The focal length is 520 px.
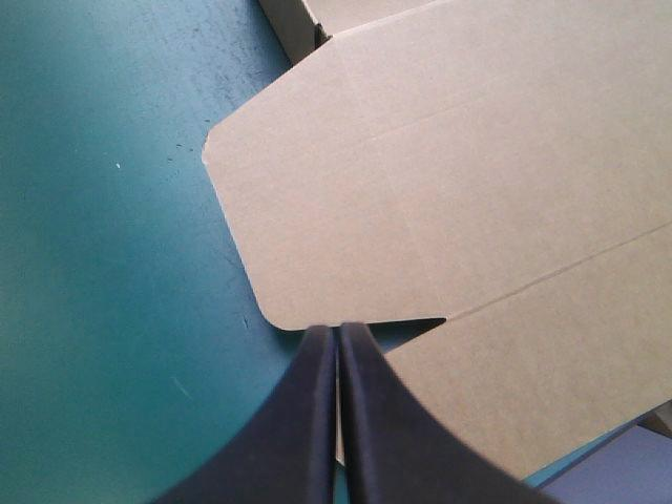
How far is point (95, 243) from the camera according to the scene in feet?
1.218

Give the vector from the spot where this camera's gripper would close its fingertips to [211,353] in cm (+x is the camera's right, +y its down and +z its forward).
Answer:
(-8.0, 5.2, 22.0)

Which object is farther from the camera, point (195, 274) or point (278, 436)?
point (195, 274)

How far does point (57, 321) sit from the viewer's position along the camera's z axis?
13.73 inches

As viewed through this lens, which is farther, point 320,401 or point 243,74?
point 243,74

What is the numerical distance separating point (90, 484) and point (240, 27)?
0.360 meters

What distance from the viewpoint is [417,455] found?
0.222ft

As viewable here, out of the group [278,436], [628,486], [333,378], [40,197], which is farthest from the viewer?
[40,197]

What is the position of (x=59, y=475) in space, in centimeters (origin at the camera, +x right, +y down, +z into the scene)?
(-16.2, 14.8, 31.2)

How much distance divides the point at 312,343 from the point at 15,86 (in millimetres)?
432

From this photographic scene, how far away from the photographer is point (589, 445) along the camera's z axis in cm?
31.6

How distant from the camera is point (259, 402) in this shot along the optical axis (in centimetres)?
32.7

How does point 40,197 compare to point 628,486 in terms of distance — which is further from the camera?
point 40,197

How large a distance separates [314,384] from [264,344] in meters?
0.261

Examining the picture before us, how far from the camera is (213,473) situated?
6.5 cm

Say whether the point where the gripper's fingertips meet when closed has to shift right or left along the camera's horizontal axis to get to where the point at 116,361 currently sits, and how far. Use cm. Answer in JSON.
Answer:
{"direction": "left", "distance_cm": 14.1}

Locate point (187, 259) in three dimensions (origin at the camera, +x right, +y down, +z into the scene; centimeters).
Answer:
(-10.1, 2.4, 36.6)

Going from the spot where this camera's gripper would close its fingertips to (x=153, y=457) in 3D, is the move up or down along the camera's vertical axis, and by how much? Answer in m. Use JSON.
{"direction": "down", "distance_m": 0.108}

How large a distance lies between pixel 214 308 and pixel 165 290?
3.7 centimetres

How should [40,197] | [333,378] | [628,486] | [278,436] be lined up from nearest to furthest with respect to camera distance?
[278,436] → [333,378] → [628,486] → [40,197]

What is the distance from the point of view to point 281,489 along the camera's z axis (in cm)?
6.0

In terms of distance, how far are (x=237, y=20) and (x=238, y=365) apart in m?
0.295

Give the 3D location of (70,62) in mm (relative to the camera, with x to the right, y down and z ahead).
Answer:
(-217, -136, 437)

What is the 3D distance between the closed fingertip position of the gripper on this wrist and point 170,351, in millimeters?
250

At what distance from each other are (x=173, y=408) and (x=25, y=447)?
0.090 m

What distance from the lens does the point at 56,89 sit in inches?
16.76

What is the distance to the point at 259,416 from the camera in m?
0.080
